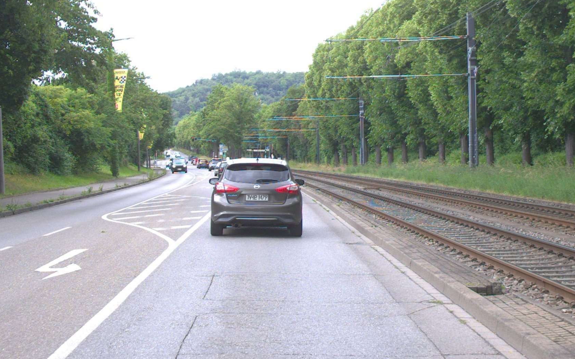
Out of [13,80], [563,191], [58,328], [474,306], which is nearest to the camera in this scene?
[58,328]

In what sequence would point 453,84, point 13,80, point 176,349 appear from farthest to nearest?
point 453,84 → point 13,80 → point 176,349

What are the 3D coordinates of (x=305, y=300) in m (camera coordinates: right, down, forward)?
(0.19, 1.28, 12.53)

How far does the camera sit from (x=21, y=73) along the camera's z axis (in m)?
42.8

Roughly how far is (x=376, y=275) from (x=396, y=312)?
12.0 ft

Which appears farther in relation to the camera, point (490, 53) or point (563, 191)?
point (490, 53)

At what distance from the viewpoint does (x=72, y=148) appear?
72.4 metres

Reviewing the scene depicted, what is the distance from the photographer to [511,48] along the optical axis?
58347mm

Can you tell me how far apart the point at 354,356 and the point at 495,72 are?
191 ft

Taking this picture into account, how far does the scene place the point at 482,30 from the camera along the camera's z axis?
62533 mm

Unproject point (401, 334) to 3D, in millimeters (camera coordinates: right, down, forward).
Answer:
(998, 1344, 10272)

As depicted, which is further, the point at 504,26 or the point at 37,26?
the point at 504,26

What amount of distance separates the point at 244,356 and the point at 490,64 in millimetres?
58439

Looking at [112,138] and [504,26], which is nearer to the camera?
[504,26]

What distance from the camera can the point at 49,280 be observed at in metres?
14.5

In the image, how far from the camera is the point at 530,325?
981 cm

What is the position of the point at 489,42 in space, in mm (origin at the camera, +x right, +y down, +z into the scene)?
(11495, -7741, 66798)

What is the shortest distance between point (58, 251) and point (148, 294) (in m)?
6.72

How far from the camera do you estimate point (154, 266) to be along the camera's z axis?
1637 centimetres

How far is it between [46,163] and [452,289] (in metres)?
54.7

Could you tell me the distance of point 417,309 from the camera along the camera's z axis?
12.0 metres

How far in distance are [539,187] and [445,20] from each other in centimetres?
2696

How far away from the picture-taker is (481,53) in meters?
61.7
